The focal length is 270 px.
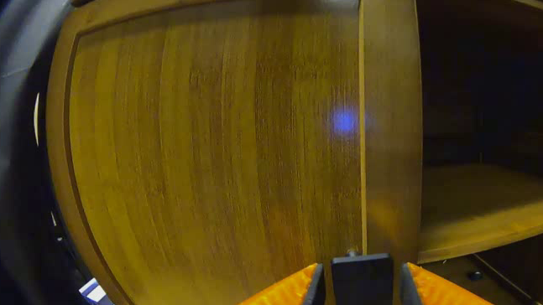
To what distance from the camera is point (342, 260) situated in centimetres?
12.9

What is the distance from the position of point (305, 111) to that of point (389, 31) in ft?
0.25

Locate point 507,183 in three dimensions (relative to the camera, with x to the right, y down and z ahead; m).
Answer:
(0.276, 0.047, 0.228)

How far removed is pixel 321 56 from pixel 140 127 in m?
0.13

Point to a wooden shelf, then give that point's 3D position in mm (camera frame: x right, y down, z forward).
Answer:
(498, 206), at (197, 61, 173)

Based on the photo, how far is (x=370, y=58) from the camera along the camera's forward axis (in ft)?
0.45

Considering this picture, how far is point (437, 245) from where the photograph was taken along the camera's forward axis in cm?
14.3

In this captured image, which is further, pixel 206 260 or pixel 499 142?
pixel 499 142

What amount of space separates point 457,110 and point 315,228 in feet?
1.34

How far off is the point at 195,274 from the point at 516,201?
0.29 m

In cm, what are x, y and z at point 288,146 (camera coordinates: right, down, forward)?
(1.0, -0.4, 15.4)

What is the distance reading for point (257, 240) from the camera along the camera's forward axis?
0.550ft

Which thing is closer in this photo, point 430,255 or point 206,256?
point 430,255

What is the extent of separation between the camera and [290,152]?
0.508ft

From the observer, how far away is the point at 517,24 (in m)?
0.15

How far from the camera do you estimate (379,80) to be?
139 millimetres

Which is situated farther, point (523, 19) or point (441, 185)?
point (441, 185)

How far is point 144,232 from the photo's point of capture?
0.18m
